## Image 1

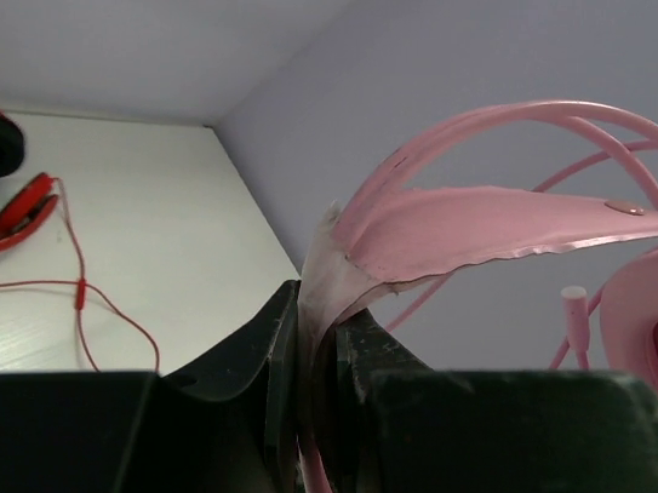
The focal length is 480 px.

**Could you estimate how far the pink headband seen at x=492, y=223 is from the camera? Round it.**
From where the picture was taken, the pink headband seen at x=492, y=223 is about 13cm away.

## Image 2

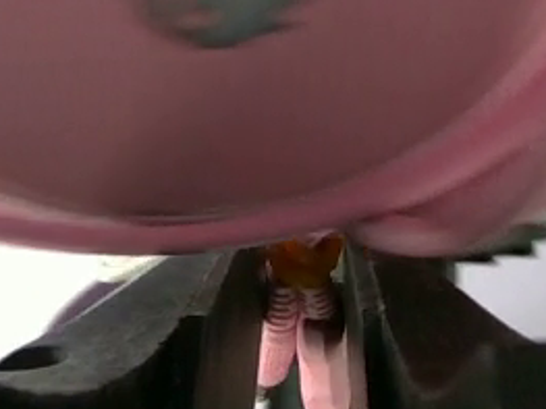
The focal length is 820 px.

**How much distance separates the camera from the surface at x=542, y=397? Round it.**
From where the picture was taken, the surface at x=542, y=397 is about 4cm away.

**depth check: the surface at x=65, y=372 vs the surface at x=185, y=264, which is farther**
Of the surface at x=65, y=372 and the surface at x=185, y=264, the one sitting further away is the surface at x=185, y=264.

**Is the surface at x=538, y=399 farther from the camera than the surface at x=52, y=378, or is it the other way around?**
Between the surface at x=538, y=399 and the surface at x=52, y=378, the one lying at greater depth is the surface at x=52, y=378.

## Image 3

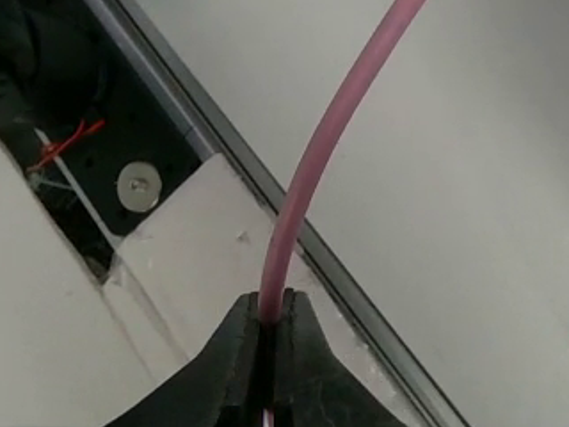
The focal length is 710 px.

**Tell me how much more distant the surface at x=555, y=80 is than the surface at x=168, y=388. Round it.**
Along the optical axis, the surface at x=555, y=80 is offset behind the surface at x=168, y=388 by 23cm.

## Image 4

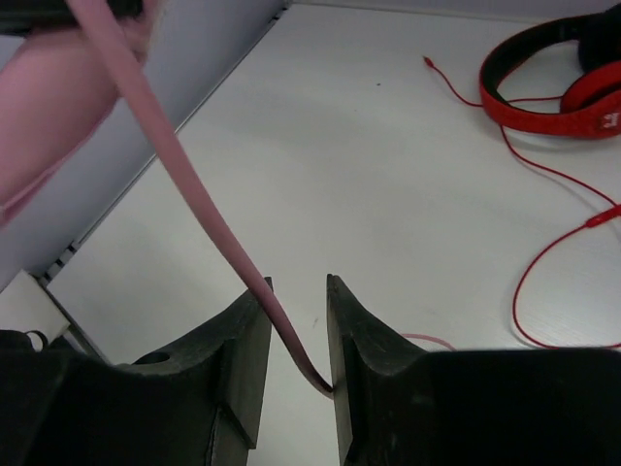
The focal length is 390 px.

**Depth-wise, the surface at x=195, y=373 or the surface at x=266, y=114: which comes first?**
Of the surface at x=195, y=373 and the surface at x=266, y=114, the shallower in depth is the surface at x=195, y=373.

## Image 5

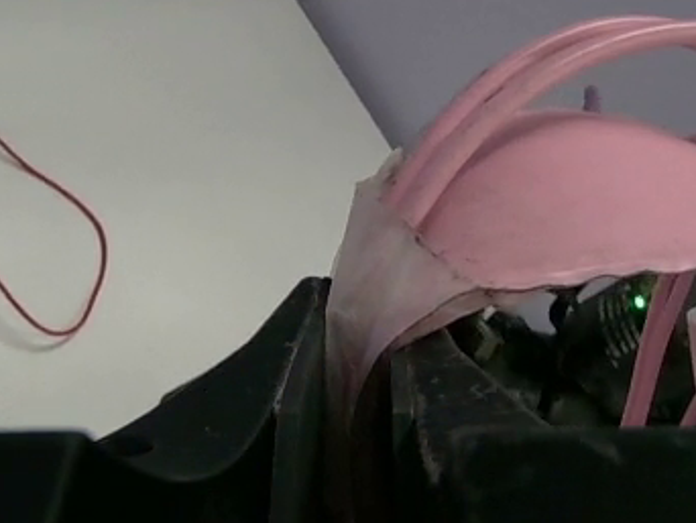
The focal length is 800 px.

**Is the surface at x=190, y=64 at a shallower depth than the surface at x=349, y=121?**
Yes

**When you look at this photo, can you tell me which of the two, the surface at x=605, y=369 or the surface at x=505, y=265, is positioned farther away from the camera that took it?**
Of the surface at x=605, y=369 and the surface at x=505, y=265, the one farther from the camera is the surface at x=605, y=369.

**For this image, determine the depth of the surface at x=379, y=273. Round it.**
The surface at x=379, y=273 is at a depth of 12cm.

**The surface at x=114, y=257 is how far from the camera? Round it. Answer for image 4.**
The estimated depth of the surface at x=114, y=257 from the camera is 59cm.

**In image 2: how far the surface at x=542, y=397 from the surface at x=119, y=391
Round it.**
In the real scene, the surface at x=542, y=397 and the surface at x=119, y=391 are separated by 4cm, point to point.

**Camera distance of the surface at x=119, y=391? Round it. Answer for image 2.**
The camera's distance to the surface at x=119, y=391 comes out to 7cm.

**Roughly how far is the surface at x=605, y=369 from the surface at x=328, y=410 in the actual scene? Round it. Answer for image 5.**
The distance separating the surface at x=605, y=369 and the surface at x=328, y=410 is roughly 26cm.

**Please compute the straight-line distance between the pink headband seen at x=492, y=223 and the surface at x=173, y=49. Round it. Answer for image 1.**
The real-world distance between the pink headband seen at x=492, y=223 and the surface at x=173, y=49 is approximately 72cm.

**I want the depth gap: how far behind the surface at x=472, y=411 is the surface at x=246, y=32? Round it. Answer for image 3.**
Subtracting the depth of the surface at x=472, y=411 from that of the surface at x=246, y=32 gives 6cm.

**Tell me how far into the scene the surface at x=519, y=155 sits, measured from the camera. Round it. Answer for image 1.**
Measured from the camera, the surface at x=519, y=155 is 78cm away.

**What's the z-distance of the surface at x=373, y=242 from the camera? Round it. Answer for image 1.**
The camera's distance to the surface at x=373, y=242 comes out to 13cm.

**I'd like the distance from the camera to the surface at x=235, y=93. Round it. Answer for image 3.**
The surface at x=235, y=93 lies at roughly 39cm from the camera.

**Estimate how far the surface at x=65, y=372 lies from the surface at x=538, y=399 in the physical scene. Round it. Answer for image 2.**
A string stretched from the surface at x=538, y=399 to the surface at x=65, y=372 would measure 5cm.

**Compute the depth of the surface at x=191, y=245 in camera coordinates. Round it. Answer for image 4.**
The surface at x=191, y=245 has a depth from the camera of 55cm.

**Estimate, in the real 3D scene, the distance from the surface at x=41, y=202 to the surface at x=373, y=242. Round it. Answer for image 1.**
The 3D distance between the surface at x=41, y=202 and the surface at x=373, y=242 comes to 51cm.

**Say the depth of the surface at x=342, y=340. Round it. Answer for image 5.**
The camera sees the surface at x=342, y=340 at a depth of 12cm.

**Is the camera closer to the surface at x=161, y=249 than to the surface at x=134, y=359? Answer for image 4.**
No

